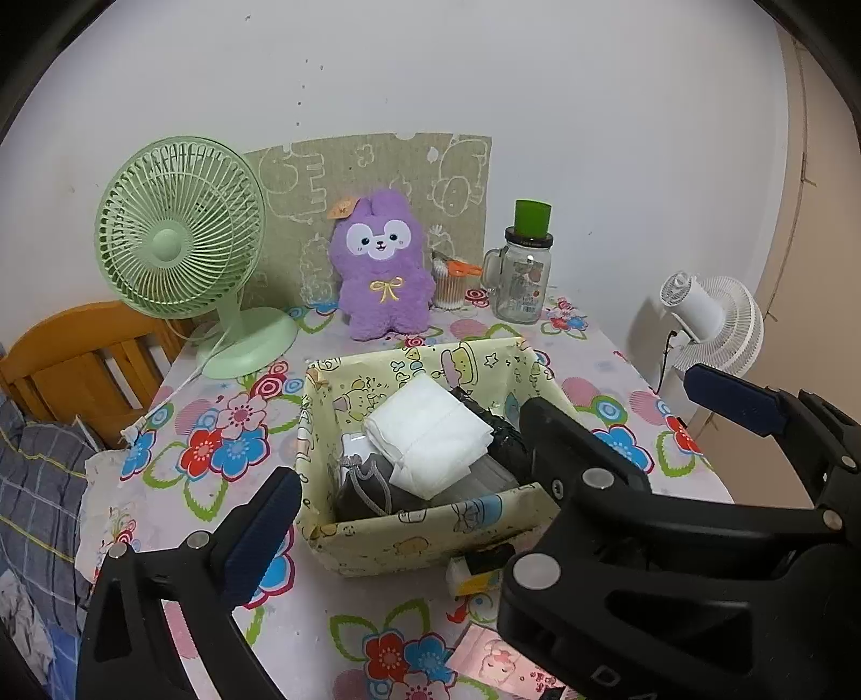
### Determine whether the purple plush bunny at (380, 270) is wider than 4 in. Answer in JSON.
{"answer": true}

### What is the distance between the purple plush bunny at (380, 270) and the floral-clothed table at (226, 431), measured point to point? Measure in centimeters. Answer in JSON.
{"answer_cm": 28.4}

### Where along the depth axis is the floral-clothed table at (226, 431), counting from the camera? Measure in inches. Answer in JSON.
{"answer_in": 12.9}

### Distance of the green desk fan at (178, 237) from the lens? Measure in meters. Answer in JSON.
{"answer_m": 0.232}

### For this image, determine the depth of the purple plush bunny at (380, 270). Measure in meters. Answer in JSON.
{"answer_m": 0.425}

